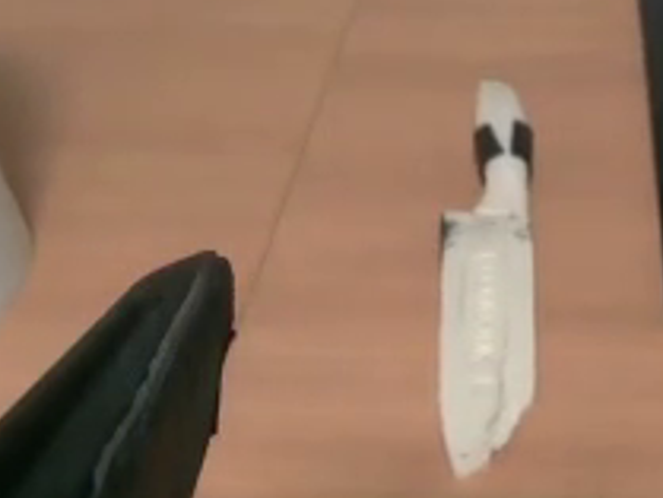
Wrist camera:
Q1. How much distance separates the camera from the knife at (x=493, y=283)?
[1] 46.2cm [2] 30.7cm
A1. 1

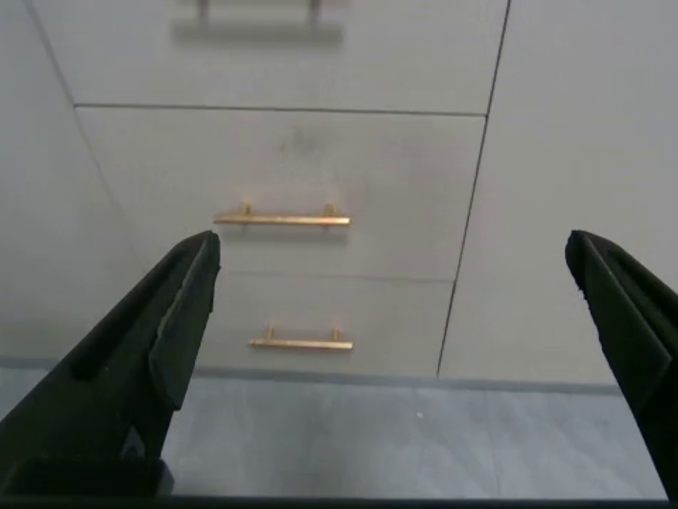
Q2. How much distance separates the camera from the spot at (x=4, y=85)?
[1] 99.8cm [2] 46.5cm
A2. 2

